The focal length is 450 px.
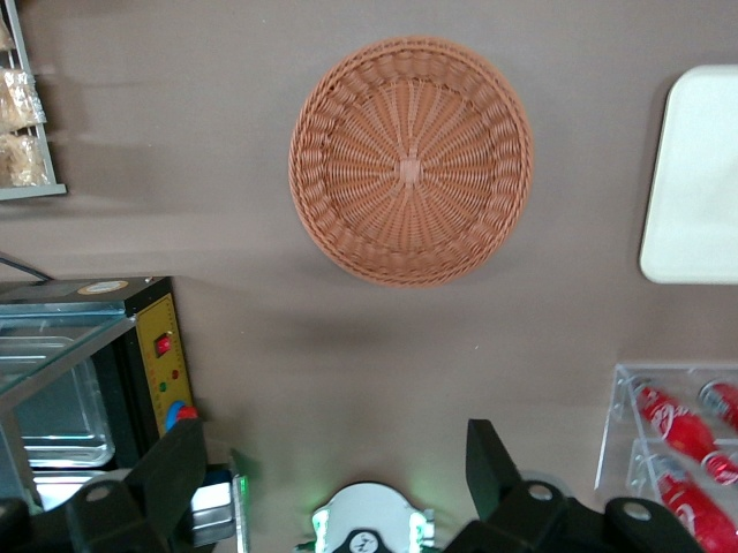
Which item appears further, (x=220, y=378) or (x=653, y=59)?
(x=220, y=378)

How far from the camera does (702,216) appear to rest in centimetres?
58.1

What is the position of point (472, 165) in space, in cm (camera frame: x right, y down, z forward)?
(12.8, -15.0, 57.2)

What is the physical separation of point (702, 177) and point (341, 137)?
46.4 cm

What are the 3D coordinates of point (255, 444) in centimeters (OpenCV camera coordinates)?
(-19.0, 26.3, 72.5)

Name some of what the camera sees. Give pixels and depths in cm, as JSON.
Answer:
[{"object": "tray", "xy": [699, 173], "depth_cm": 56.6}]

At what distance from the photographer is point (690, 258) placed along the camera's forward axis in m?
0.597

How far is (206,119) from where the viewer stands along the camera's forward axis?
0.586m

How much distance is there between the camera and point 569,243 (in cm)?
60.3

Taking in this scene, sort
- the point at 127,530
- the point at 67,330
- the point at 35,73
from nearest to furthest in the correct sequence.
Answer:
the point at 127,530
the point at 67,330
the point at 35,73

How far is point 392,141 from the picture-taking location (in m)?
0.568

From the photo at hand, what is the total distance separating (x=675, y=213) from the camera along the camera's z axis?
582mm

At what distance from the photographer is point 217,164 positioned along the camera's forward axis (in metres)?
0.602

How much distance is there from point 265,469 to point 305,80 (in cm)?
60.0

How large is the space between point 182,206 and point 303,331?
24.5cm

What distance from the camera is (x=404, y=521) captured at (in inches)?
27.35

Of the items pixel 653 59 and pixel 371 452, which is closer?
pixel 653 59

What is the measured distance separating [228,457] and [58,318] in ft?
1.133
